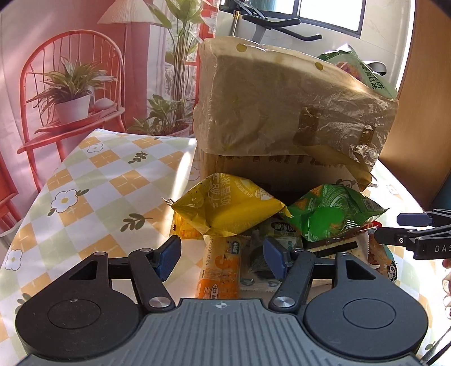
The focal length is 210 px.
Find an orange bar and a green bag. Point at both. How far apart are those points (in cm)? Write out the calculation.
Orange bar: at (222, 270), depth ≈ 20.6 cm
Green bag: at (333, 213), depth ≈ 20.1 cm
Difference across the image ≈ 13.0 cm
Depth difference = 20.6 - 20.1 = 0.5 cm
Distance = √(difference across the image² + depth difference²) = √(13.0² + 0.5²) = 13.0 cm
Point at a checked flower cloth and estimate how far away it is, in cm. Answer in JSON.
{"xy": [93, 185], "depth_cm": 31.8}
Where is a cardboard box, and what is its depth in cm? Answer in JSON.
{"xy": [282, 112], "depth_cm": 22.1}
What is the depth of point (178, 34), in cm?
70.4
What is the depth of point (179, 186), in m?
0.345
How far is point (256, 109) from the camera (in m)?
0.217
